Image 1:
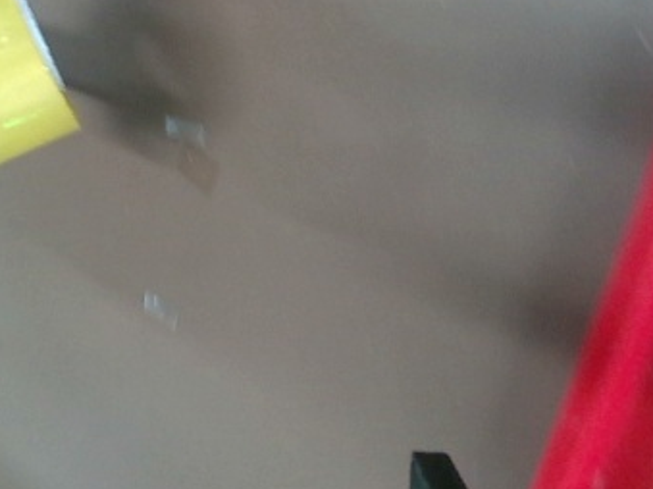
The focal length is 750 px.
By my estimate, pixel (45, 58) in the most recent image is 32.9 centimetres from the camera.
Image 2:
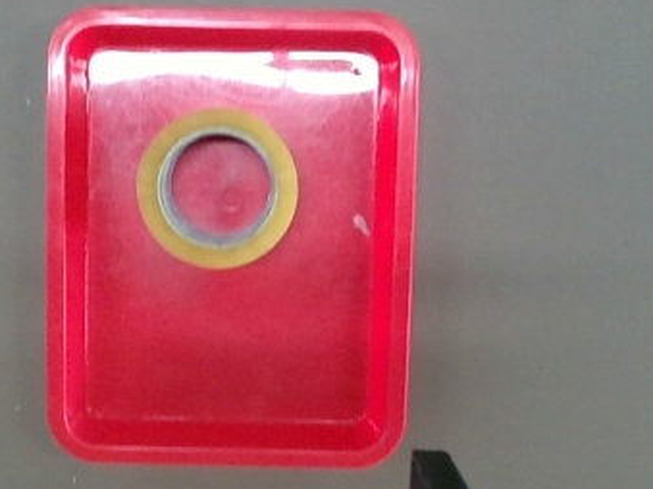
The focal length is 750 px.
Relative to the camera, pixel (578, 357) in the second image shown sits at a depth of 60.5 centimetres.
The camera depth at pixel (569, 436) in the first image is 35.5 centimetres.
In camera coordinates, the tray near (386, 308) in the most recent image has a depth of 56.8 centimetres.
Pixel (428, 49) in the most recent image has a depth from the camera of 56.1 centimetres.
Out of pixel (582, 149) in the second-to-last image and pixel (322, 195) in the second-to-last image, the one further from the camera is pixel (322, 195) in the second-to-last image.
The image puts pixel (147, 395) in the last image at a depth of 57.5 centimetres.
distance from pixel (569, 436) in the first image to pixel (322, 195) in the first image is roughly 17.3 centimetres
